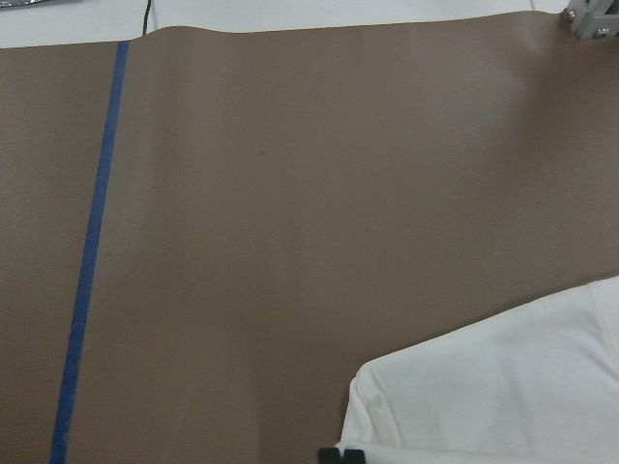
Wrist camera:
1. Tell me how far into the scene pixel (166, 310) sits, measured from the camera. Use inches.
Around 11.8 inches.
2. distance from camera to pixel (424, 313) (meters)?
It's 0.289 meters away.
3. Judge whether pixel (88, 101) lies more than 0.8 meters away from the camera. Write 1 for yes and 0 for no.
0
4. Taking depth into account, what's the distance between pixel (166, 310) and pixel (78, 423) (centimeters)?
8.5 centimeters or so.
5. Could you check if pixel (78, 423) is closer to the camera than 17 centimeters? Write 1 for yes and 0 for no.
0
